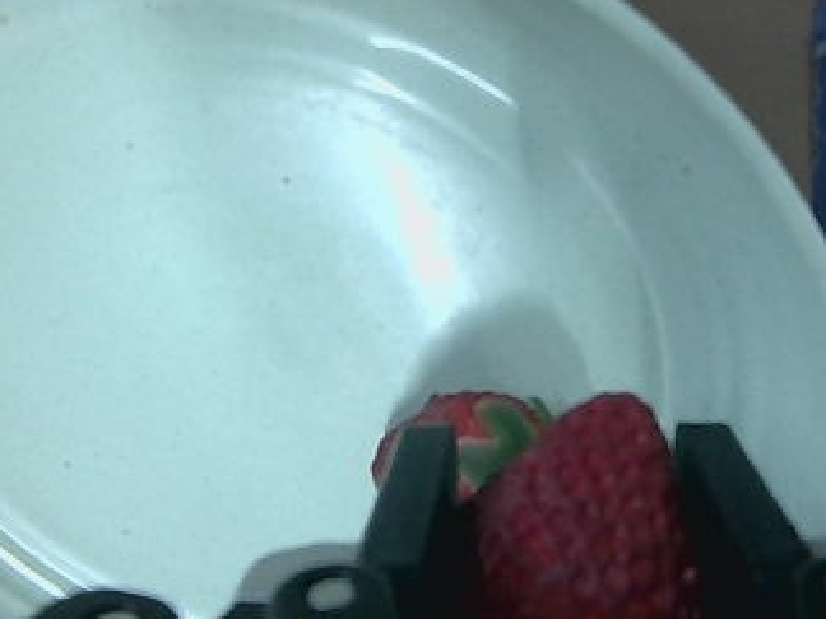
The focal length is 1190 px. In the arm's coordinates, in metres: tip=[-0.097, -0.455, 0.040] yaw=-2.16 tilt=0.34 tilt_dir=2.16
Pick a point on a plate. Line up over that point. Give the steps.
Plate: pixel (95, 166)
Where the gripper would land: (568, 495)
Offset right in the picture ≈ -0.078 m
Offset up in the picture ≈ 0.027 m
Picture right, in the arm's axes = (cos(yaw), sin(yaw)) = (cos(-2.16), sin(-2.16)) = (-0.556, -0.831)
Picture up, in the arm's axes = (-sin(yaw), cos(yaw)) = (0.831, -0.556)
Move = offset right × picture right + offset up × picture up = -0.078 × (-0.556, -0.831) + 0.027 × (0.831, -0.556) = (0.066, 0.050) m
Goal = tip + move = (-0.097, -0.455) + (0.066, 0.050) = (-0.031, -0.405) m
Distance to move = √(0.066² + 0.050²) = 0.083 m
Lined up before moving (within 0.02 m)? 0.083 ≥ 0.02, so no
